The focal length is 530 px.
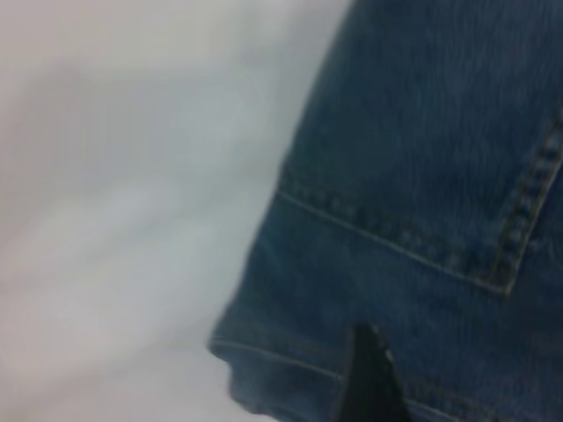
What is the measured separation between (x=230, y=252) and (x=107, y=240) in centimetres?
7.8

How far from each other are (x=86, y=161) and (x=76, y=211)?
0.029 meters

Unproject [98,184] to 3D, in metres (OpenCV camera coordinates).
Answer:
(-0.101, -0.018, 0.305)

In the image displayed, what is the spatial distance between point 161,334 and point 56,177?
0.380 feet

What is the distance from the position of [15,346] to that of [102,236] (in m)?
0.086

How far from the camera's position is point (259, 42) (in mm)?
275

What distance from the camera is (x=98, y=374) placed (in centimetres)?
29.2

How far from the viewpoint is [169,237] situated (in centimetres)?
28.4

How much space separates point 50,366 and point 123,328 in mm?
53

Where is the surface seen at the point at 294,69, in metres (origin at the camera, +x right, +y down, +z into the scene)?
(0.009, -0.073, 0.267)

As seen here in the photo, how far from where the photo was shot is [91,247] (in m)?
0.302

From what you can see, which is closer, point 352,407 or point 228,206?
point 352,407

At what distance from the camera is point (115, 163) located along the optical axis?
0.991 feet

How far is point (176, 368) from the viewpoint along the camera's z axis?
0.273 m

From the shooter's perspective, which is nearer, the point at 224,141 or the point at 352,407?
the point at 352,407

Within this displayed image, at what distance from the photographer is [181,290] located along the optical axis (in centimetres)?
27.7

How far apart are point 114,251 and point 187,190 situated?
0.055 metres

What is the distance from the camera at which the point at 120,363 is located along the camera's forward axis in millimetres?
287

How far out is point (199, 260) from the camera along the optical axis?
0.274 meters

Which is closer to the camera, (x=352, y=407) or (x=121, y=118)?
(x=352, y=407)

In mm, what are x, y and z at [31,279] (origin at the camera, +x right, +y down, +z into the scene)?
(-143, 37, 315)
